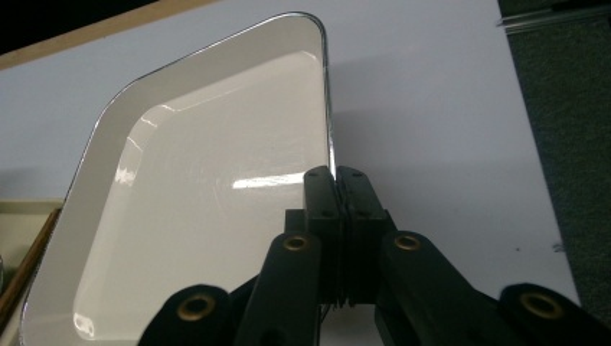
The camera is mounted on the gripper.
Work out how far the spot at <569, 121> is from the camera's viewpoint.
773 mm
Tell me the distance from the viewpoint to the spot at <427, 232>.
127 mm
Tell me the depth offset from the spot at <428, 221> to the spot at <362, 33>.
80 mm
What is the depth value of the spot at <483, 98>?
150 mm
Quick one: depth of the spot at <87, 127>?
279 mm
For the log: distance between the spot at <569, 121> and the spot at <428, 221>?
898 mm
